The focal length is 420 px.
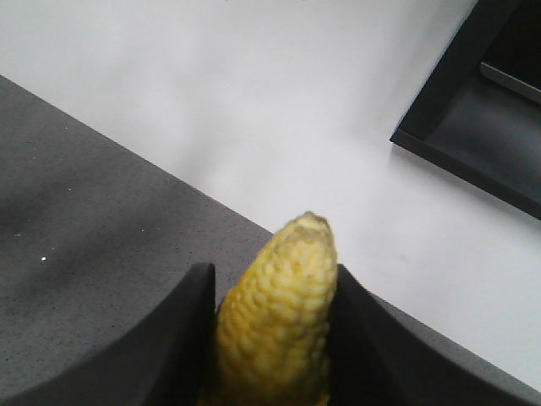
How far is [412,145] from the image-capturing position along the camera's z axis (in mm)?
521

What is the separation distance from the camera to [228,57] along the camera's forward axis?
639mm

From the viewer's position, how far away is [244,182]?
75.8cm

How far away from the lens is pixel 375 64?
0.553 meters

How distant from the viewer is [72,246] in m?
0.644

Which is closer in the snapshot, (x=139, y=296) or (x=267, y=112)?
(x=139, y=296)

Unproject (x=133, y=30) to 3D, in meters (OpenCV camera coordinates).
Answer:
(-0.225, -0.265, 0.686)

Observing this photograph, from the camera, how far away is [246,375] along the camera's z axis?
9.5 centimetres

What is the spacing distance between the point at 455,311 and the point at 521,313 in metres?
0.097

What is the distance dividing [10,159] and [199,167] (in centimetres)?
32.4

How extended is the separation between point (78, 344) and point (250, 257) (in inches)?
11.68

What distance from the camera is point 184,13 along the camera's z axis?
63.1cm

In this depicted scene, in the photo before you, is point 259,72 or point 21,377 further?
point 259,72

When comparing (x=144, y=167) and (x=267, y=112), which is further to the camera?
(x=144, y=167)

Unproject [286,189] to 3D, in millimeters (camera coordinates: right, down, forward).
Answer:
(28, -4, 724)

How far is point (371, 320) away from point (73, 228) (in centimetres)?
67.3

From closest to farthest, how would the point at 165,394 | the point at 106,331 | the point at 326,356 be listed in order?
the point at 165,394
the point at 326,356
the point at 106,331

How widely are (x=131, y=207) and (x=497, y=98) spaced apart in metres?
0.580

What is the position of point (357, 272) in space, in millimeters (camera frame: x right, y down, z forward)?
(157, 147, 753)

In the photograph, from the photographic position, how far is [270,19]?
22.87 inches

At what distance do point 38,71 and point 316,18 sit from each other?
59.0 cm

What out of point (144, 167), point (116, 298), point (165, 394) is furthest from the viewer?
point (144, 167)

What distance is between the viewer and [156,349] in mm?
71
